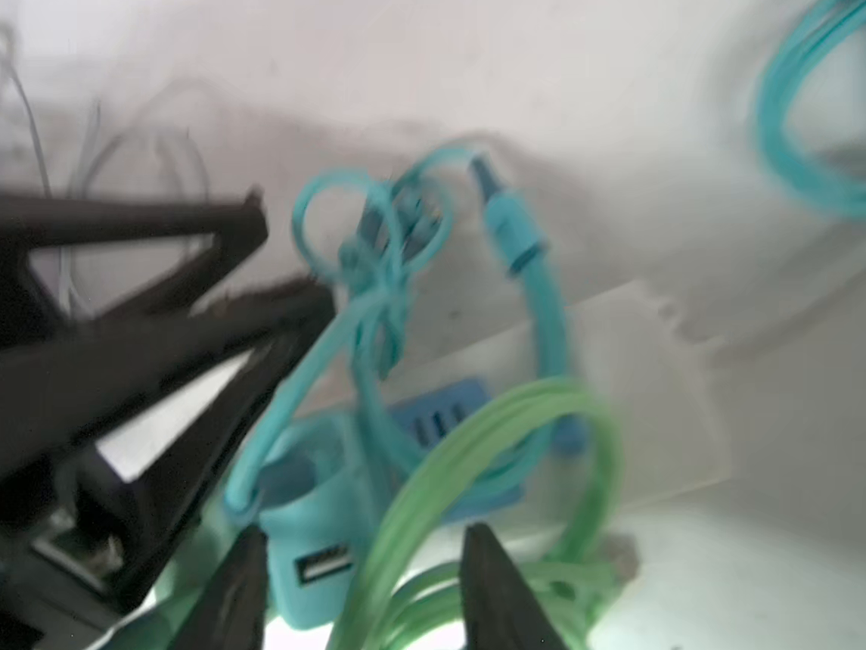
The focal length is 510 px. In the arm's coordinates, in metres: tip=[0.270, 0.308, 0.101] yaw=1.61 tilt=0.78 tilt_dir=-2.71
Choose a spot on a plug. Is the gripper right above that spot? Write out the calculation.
Plug: pixel (308, 520)
Spot straight below the gripper: (369, 540)
Error right in the picture ≈ -0.019 m
Error up in the picture ≈ 0.000 m
Picture right, in the arm's axes = (cos(yaw), sin(yaw)) = (cos(1.61), sin(1.61)) = (-0.039, 0.999)
Picture up, in the arm's axes = (-sin(yaw), cos(yaw)) = (-0.999, -0.039)
Move = error right · picture right + error up · picture up = -0.019 · (-0.039, 0.999) + 0.000 · (-0.999, -0.039) = (0.001, -0.019) m
New position = tip + move = (0.270, 0.308) + (0.001, -0.019) = (0.271, 0.289) m
Length of the move = √(0.001² + (-0.019)²) = 0.019 m
Lined up (within 0.02 m)? 0.019 < 0.02, so yes
